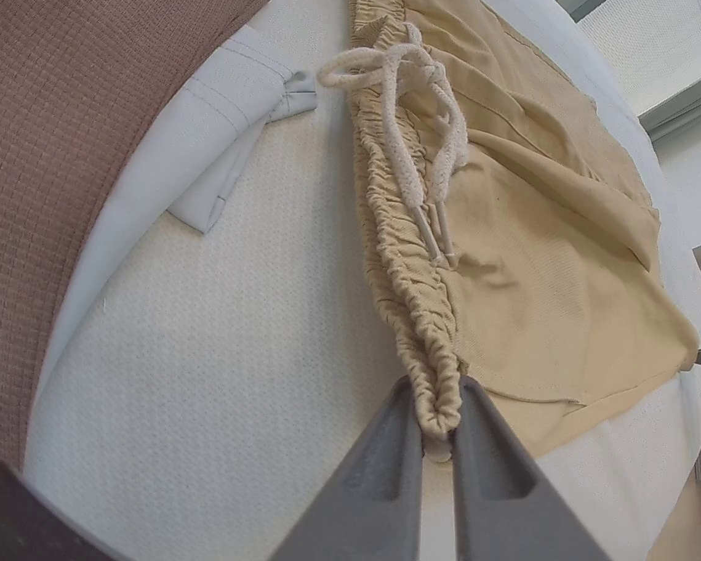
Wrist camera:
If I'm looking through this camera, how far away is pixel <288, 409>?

4.0in from the camera.

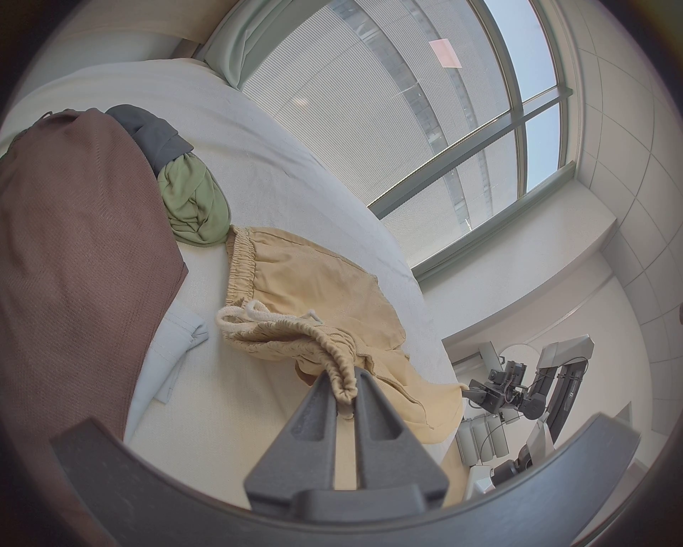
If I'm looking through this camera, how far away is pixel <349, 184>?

52.3in from the camera.

